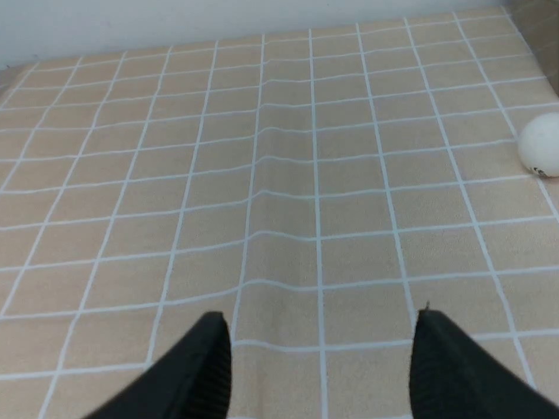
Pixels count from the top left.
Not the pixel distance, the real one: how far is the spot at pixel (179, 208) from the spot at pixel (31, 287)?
102 millimetres.
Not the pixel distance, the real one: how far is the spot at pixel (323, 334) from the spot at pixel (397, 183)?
129 millimetres.
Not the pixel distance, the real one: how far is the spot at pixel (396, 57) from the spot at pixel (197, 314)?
309 millimetres.
